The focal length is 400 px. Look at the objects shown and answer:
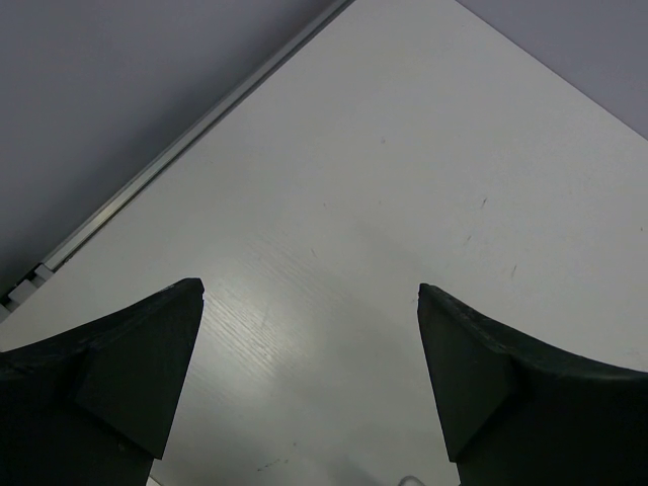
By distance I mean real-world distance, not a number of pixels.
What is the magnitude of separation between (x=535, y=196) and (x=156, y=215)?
444 mm

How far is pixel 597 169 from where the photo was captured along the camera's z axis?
0.529 m

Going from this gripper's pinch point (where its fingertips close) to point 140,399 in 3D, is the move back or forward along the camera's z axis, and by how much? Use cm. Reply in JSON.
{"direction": "back", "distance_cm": 4.8}

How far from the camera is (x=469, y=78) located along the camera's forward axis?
53.8cm

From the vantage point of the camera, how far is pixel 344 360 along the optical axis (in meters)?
0.388

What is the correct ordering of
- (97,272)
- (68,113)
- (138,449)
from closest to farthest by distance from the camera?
(138,449), (68,113), (97,272)

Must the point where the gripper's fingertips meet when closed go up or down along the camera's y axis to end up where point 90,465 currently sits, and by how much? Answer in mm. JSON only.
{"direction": "down", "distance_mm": 29}

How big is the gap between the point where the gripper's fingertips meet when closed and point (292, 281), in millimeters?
255

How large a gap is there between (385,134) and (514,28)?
0.274 metres

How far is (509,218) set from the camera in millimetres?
477

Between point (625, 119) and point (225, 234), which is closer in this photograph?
point (225, 234)

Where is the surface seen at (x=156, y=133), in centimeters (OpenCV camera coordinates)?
(-18.8, -12.7, 44.3)

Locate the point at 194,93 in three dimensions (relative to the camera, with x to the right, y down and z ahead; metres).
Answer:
(-0.148, -0.176, 0.454)

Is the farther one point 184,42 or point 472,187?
point 472,187

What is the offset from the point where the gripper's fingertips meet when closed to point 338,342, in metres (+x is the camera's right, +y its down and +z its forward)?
(0.020, 0.078, 0.242)

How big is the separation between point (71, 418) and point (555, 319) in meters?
0.486

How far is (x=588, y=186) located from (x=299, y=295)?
1.347 feet

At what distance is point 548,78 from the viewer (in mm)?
567

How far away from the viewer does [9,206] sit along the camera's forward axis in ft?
1.126

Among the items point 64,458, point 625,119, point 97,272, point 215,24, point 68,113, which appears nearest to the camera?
point 64,458

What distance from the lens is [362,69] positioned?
50.8 cm

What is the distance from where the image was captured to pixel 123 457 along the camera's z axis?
0.093 meters

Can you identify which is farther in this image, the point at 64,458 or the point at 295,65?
the point at 295,65

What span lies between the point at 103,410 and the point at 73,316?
325mm

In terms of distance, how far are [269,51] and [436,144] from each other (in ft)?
0.833

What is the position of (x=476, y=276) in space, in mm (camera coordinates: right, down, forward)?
(170, 34, 444)

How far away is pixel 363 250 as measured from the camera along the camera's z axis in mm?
428
